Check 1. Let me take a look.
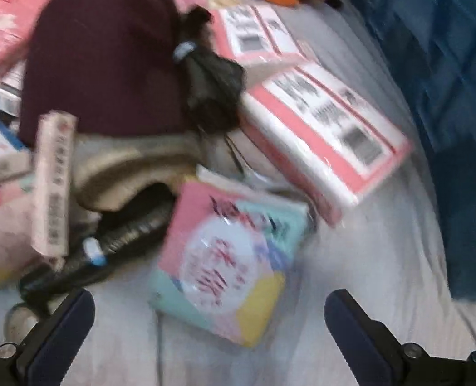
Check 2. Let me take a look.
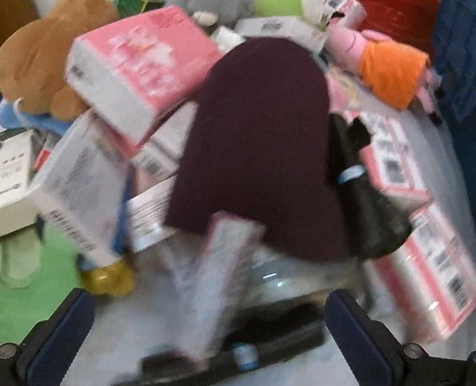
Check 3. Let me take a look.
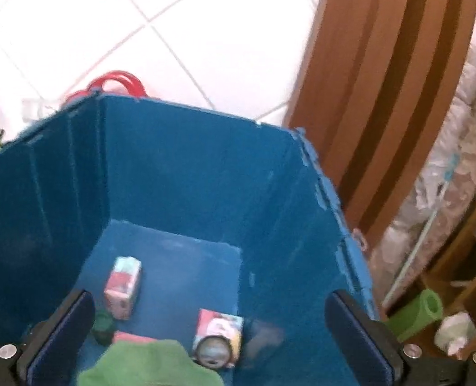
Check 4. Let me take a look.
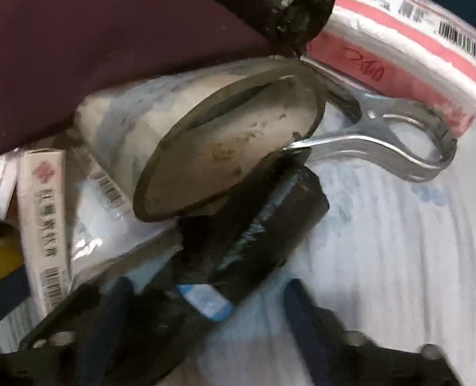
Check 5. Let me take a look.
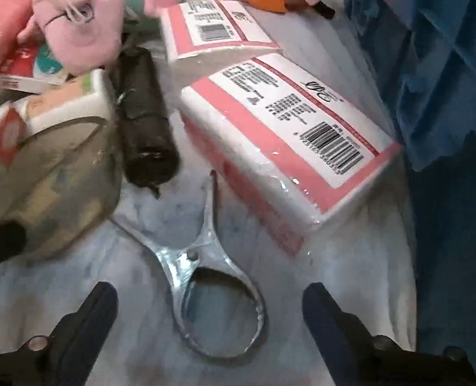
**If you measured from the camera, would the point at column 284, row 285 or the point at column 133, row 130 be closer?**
the point at column 284, row 285

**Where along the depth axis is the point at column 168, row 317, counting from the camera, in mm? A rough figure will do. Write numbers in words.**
one hundred thirty-five millimetres

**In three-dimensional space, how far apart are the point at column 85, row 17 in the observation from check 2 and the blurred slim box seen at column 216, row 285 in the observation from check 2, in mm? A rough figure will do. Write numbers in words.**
two hundred eighty-seven millimetres

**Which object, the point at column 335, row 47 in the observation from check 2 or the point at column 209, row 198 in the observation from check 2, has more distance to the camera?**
the point at column 335, row 47 in the observation from check 2

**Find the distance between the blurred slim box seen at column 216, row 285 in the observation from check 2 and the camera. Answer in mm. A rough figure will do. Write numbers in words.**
one hundred sixty-three millimetres

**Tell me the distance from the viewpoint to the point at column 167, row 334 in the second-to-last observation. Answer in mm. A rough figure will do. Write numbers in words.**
ninety-eight millimetres

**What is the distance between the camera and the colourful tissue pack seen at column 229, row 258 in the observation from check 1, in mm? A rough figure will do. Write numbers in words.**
one hundred forty-one millimetres

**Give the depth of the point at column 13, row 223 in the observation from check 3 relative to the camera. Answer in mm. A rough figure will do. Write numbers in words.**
two hundred fifty-one millimetres

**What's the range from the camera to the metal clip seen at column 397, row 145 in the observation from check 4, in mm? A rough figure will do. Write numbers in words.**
one hundred twenty-seven millimetres

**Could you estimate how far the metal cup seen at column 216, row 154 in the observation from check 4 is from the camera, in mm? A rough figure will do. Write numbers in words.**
one hundred forty-two millimetres

